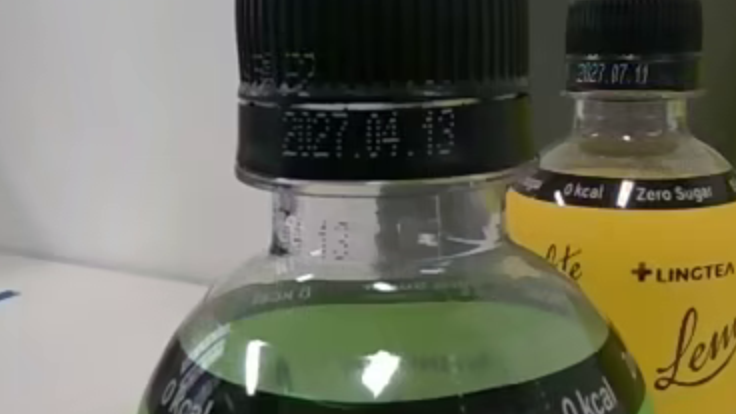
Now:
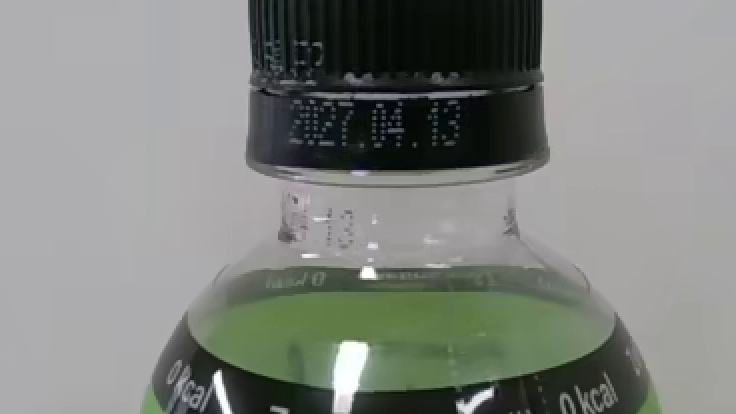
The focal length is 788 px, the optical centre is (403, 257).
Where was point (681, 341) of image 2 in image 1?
out of view
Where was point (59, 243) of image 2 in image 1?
out of view
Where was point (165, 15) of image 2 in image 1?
out of view
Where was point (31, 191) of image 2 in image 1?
out of view
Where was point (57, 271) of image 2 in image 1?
out of view
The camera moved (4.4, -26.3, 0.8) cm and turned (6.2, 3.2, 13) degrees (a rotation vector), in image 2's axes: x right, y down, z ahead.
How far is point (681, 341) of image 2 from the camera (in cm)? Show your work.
Same point in image 1: out of view, so can't triangulate
Depth by eye ≈ 38.3 cm
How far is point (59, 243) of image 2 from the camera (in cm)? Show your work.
Same point in image 1: out of view, so can't triangulate
Depth by eye ≈ 49.1 cm
